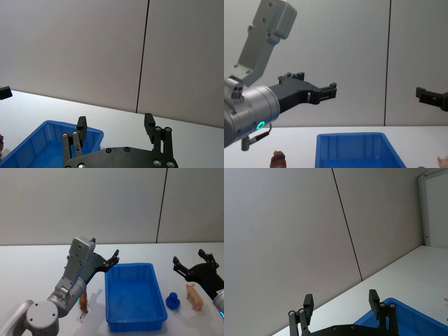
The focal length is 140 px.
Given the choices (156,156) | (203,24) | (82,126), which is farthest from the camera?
(203,24)

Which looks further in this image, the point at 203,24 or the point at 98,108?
the point at 98,108

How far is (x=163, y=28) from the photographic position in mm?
435

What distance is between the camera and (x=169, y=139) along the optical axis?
12.8 cm

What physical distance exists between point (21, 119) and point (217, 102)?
70.4 centimetres

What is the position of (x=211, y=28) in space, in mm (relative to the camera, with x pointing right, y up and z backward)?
(292, 163, -398)

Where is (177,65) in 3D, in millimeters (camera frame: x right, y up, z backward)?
(227, 62, -466)

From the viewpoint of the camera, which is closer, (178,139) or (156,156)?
(156,156)

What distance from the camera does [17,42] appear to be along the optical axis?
1.996 ft

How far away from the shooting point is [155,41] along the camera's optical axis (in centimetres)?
45.8

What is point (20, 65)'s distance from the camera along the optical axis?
25.78 inches

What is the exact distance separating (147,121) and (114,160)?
0.070 meters

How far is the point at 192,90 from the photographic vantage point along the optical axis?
0.484 meters

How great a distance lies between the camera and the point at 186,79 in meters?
0.474

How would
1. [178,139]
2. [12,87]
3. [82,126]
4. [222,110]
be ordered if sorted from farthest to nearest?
[12,87] > [222,110] > [178,139] > [82,126]

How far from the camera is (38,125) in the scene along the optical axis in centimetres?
48.2

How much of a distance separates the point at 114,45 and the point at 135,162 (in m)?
0.453

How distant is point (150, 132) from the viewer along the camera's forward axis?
0.478 ft

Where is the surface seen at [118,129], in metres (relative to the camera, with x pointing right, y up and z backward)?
(0.026, -0.157, -0.474)

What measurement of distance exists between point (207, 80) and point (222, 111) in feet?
0.419

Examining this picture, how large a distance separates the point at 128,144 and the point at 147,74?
25.2cm

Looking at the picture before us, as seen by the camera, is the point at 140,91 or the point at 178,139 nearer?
the point at 178,139

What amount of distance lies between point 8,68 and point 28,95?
0.181 metres
